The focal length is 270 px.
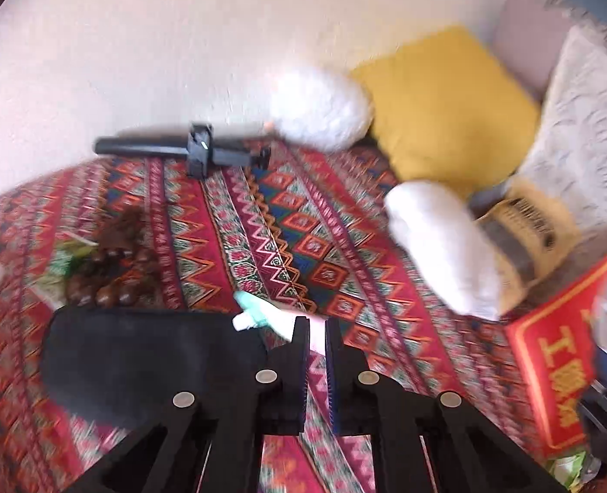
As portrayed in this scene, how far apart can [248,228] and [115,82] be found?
343 millimetres

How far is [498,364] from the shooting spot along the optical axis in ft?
0.954

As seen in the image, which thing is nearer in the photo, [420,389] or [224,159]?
[420,389]

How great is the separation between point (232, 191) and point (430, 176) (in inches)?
13.47

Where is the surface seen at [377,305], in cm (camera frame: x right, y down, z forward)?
(8.7, 7.0, 30.3)

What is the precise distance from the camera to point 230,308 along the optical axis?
25.4 centimetres

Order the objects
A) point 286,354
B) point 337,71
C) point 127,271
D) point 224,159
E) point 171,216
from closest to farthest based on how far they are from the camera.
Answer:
point 286,354 → point 127,271 → point 171,216 → point 224,159 → point 337,71

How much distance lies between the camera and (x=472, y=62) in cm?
36.6

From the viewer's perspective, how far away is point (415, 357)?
27.3cm

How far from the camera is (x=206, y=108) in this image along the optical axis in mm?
421

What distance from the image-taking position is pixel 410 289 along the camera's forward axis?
33.0 centimetres

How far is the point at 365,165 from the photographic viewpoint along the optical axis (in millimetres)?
479

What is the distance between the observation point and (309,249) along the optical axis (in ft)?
1.067

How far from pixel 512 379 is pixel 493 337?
8.0 cm

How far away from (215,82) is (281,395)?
481 millimetres

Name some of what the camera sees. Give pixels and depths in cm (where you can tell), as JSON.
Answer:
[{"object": "printed bag", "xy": [525, 231], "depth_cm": 35.3}, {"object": "yellow cushion", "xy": [443, 106], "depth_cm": 39.4}, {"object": "black pouch", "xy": [140, 356], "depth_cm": 18.4}, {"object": "black selfie stick", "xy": [183, 149], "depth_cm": 35.1}, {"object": "mint green cap", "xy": [250, 304]}, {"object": "patterned red cloth", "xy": [296, 231], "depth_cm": 33.8}]

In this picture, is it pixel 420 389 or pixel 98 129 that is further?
pixel 98 129

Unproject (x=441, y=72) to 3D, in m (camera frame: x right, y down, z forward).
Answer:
(0.261, -0.340, 0.386)
